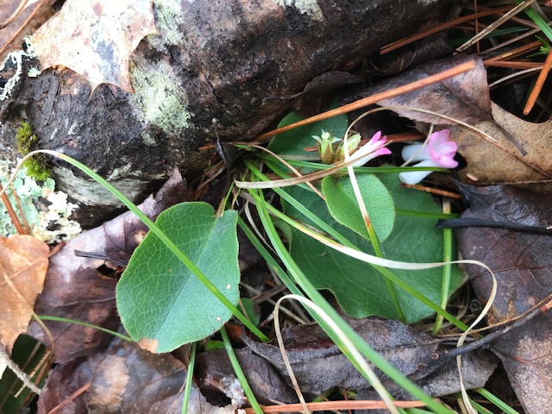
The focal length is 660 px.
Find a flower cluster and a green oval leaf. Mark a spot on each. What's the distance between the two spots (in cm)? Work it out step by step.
Flower cluster: at (378, 147), depth ≈ 19.6 cm
Green oval leaf: at (173, 284), depth ≈ 20.3 cm
Difference in the image plane ≈ 7.4 cm
Depth difference = 20.3 − 19.6 = 0.7 cm
Straight-line distance = √(difference in the image plane² + depth difference²) = √(7.4² + 0.7²) = 7.4 cm
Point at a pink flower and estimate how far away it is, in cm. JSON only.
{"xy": [429, 155], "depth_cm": 20.9}
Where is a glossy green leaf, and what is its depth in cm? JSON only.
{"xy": [360, 273], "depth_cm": 21.2}
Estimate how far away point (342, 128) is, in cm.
21.8
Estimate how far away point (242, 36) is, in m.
0.185
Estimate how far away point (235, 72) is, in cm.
19.1
